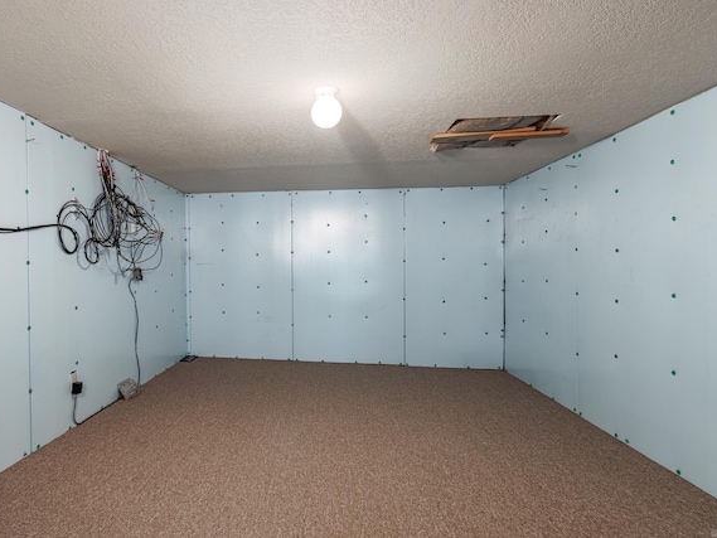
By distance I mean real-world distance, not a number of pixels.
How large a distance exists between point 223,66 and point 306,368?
277 centimetres

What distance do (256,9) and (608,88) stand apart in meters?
1.55

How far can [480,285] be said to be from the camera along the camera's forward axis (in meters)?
3.33

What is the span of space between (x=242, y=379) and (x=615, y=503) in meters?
2.73

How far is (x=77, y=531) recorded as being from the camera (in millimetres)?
1203

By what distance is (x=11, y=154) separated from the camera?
1.57m

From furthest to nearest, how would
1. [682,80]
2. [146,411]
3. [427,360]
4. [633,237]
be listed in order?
1. [427,360]
2. [146,411]
3. [633,237]
4. [682,80]

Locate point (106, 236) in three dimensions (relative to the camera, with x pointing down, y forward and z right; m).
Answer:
(-0.25, 2.24, -1.95)

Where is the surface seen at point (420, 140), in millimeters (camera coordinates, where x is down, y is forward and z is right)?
(-869, 2047, 410)

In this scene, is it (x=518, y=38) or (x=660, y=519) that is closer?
(x=518, y=38)

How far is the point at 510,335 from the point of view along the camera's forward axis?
319cm

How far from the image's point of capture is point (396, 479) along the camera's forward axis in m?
1.56

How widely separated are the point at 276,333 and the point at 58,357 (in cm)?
191

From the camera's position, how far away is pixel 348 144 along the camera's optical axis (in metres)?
2.10

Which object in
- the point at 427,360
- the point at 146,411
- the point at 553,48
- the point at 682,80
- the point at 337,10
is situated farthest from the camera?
the point at 427,360

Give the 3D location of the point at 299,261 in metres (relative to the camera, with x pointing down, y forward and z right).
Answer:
(-0.09, 3.46, -0.70)

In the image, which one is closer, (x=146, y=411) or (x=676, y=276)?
(x=676, y=276)

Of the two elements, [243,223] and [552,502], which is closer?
[552,502]

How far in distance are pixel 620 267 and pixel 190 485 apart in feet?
8.98

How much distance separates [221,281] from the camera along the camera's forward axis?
350 centimetres

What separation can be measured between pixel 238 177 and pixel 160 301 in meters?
1.50

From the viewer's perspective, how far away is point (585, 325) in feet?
7.22

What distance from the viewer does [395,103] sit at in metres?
1.54
